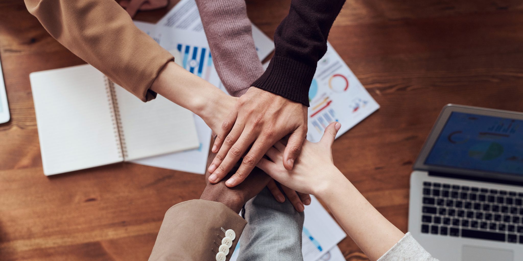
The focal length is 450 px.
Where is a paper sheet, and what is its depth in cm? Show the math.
Location: (336, 97)
Opposite edges: (330, 44), (336, 136)
Size in the image = √((336 - 330)² + (136 - 44)²) = 92 px
Physical size ≈ 17.8 cm
Depth = focal length × physical size / size in the image = 450 × 17.8 / 92 = 87.1 cm
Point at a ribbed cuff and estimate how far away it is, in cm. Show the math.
Location: (287, 79)
Opposite edges: (261, 74), (310, 83)
Size in the image = √((310 - 261)² + (83 - 74)²) = 50 px
Physical size ≈ 7.7 cm
Depth = focal length × physical size / size in the image = 450 × 7.7 / 50 = 69.3 cm
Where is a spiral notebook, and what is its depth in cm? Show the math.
Location: (103, 122)
Opposite edges: (35, 111), (197, 136)
Size in the image = √((197 - 35)² + (136 - 111)²) = 164 px
Physical size ≈ 30.1 cm
Depth = focal length × physical size / size in the image = 450 × 30.1 / 164 = 82.6 cm
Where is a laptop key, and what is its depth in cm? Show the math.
Location: (483, 235)
Opposite edges: (461, 232), (504, 237)
Size in the image = √((504 - 461)² + (237 - 232)²) = 43 px
Physical size ≈ 7.5 cm
Depth = focal length × physical size / size in the image = 450 × 7.5 / 43 = 78.5 cm
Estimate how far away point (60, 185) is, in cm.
82.1
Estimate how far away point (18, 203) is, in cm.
81.4
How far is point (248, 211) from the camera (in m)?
0.720
